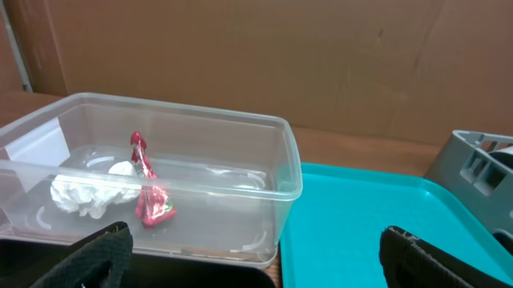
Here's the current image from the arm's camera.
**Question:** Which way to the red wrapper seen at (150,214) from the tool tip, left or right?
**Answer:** My answer: left.

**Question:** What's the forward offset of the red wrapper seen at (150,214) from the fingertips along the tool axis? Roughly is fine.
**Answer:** Roughly 0.16 meters.

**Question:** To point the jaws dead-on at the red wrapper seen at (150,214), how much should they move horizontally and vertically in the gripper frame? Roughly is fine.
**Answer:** The gripper should go 0.12 meters left and 0.13 meters down.

